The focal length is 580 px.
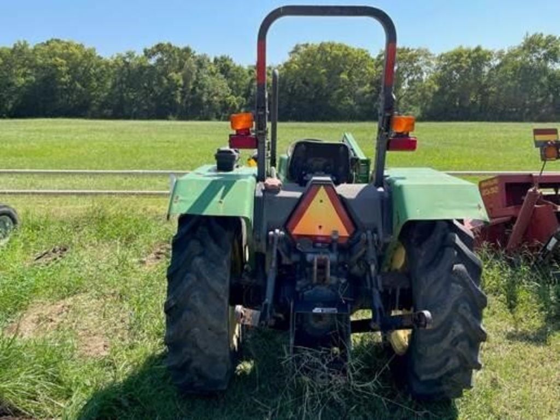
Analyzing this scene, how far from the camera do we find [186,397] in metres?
3.20

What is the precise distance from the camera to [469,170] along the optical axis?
52.5ft

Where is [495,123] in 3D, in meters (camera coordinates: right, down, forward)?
(21.73, -8.75, 58.56)

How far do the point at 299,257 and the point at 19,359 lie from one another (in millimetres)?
1676

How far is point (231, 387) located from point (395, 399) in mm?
930

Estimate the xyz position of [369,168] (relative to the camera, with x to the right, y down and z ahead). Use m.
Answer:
(0.74, -0.34, 4.82)

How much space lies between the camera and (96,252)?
6.04 m

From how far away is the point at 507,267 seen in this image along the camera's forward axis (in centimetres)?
532

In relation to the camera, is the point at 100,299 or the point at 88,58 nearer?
the point at 100,299

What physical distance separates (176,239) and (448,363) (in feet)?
5.02

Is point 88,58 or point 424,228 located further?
point 88,58

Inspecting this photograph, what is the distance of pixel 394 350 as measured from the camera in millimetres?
3576

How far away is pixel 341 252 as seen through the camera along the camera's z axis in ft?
10.1

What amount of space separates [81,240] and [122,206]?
1420 mm

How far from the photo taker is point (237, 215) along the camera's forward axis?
2861mm

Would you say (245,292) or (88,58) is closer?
(245,292)

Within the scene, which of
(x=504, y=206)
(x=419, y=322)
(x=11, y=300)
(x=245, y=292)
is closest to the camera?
(x=419, y=322)

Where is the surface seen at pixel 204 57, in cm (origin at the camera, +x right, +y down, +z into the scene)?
(-1031, -2089, 7956)

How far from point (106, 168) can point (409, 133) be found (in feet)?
46.3

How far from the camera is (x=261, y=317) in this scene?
2.80 metres

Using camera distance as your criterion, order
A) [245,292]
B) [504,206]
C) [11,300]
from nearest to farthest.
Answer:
[245,292], [11,300], [504,206]

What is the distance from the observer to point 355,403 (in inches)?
125

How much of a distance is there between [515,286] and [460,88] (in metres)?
68.1
